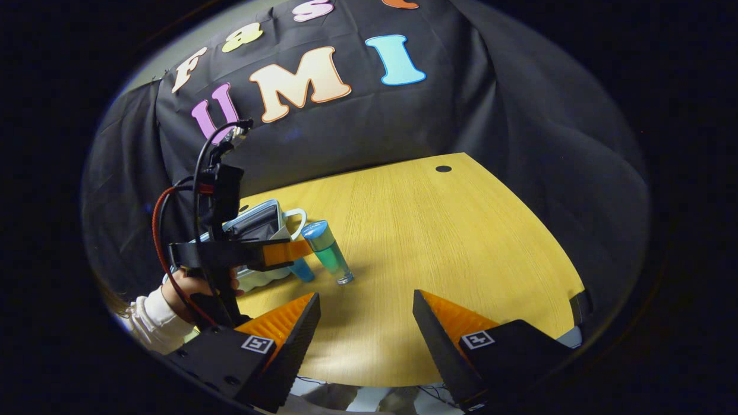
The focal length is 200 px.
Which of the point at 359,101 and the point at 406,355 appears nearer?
the point at 406,355

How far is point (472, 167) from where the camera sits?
1.889ft

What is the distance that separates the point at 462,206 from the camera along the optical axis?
0.420 metres

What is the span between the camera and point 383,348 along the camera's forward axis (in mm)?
194

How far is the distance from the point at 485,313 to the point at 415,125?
2.280ft

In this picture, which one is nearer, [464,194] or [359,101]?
[464,194]

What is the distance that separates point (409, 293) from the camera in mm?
271

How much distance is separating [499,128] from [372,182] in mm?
627

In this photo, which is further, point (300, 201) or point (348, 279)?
point (300, 201)

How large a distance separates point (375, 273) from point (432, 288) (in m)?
0.107

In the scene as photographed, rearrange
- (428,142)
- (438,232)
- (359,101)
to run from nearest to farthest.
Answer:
(438,232) < (359,101) < (428,142)

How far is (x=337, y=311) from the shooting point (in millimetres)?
266

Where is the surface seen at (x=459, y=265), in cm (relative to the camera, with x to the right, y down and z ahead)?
(15.7, 11.2, 28.9)

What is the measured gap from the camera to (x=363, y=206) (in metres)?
0.526

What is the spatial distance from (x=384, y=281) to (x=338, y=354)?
0.163 m

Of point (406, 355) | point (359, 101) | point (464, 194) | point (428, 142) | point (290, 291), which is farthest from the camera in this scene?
point (428, 142)

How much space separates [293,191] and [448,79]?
82.5 centimetres

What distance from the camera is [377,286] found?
11.66 inches

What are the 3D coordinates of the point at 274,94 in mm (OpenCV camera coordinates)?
(-378, -524, 571)

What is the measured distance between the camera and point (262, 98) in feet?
1.883

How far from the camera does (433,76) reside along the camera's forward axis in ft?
1.731

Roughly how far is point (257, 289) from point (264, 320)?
325mm

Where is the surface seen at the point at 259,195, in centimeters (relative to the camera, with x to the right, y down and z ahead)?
(-54.1, -7.3, 82.9)
